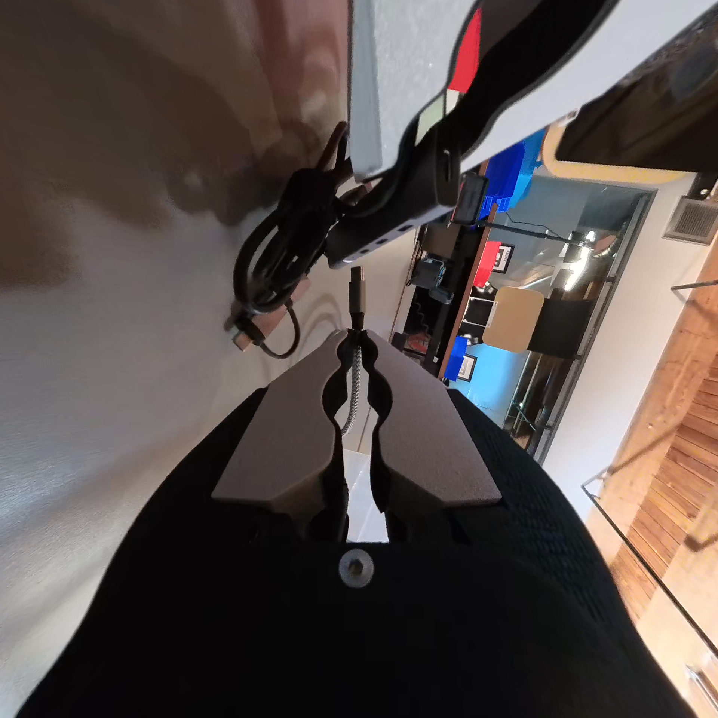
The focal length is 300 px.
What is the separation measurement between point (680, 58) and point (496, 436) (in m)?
0.61

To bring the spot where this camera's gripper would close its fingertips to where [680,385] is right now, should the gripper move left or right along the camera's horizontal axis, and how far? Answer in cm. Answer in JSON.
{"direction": "right", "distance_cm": 338.0}

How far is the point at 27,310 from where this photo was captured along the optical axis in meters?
0.07

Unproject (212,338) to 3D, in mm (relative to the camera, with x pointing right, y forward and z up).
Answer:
(-65, 133, 9)

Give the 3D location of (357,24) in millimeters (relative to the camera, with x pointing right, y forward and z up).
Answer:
(0, 58, 64)

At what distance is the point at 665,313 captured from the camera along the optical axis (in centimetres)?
319.7

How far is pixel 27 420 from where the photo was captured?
78 millimetres

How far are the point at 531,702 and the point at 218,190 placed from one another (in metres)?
0.15

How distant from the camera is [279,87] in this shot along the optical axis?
126mm

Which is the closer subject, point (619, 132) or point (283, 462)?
point (283, 462)

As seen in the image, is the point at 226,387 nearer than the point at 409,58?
No

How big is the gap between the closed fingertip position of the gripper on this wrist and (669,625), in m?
3.98

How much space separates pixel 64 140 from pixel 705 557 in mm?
3825

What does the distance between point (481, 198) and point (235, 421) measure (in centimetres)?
55.5

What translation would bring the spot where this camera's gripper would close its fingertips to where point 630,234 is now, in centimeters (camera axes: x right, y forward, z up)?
(296.8, 314.1, 134.6)

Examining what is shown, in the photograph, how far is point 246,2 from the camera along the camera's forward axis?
101mm

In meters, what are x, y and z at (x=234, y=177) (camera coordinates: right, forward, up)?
(-0.049, 0.118, 0.071)

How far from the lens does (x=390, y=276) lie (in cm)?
43.0

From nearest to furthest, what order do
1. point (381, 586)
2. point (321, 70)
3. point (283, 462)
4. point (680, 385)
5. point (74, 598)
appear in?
point (381, 586), point (283, 462), point (74, 598), point (321, 70), point (680, 385)

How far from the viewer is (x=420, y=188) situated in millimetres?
88

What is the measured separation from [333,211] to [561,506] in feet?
0.42

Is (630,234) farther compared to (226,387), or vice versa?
(630,234)

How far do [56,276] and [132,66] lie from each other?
5.7 cm

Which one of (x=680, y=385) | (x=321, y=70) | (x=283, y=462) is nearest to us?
(x=283, y=462)

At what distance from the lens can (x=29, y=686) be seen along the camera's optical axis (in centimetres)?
10.0

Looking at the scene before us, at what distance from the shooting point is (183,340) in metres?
0.12

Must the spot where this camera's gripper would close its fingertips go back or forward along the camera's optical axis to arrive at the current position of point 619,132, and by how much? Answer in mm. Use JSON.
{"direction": "forward", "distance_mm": 273}
